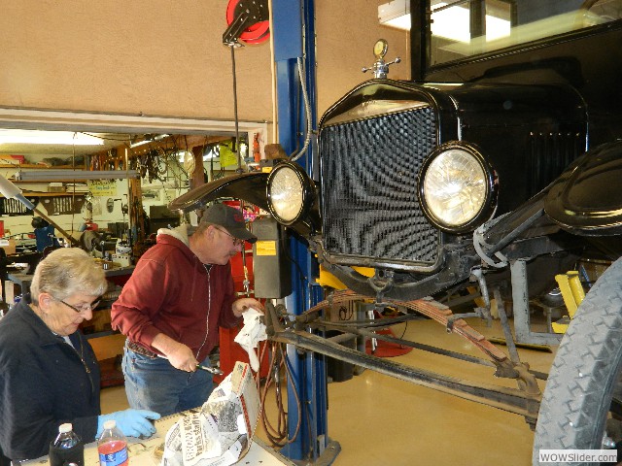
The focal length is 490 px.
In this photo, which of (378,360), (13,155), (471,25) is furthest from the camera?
(13,155)

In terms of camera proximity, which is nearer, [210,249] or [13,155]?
[210,249]

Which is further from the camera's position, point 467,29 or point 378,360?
point 467,29

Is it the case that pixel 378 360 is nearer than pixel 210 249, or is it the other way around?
pixel 378 360

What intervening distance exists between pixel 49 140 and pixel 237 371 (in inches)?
195

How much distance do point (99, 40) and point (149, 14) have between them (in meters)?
0.41

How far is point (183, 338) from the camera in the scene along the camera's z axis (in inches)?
98.3

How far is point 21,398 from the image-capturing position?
5.48 ft

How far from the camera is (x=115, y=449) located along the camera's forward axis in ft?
4.87

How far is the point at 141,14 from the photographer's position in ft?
11.0

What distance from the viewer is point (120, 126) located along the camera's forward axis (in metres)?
3.35

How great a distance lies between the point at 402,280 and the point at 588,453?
2.44 feet

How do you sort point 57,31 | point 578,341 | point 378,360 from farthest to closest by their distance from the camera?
point 57,31 → point 378,360 → point 578,341

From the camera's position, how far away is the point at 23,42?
2.94m

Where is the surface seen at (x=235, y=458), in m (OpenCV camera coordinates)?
(-0.24, 0.71, 1.54)

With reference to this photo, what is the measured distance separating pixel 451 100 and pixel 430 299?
64cm

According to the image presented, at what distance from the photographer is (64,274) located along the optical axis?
1.83m

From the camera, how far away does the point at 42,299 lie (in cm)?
181

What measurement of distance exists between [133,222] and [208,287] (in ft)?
15.2

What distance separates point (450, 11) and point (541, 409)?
1800mm

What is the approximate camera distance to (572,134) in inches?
66.9

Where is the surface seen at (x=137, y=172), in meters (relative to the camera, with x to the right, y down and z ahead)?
(-1.28, -0.45, 3.63)

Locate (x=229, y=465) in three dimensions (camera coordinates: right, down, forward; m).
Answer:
(-0.26, 0.73, 1.55)
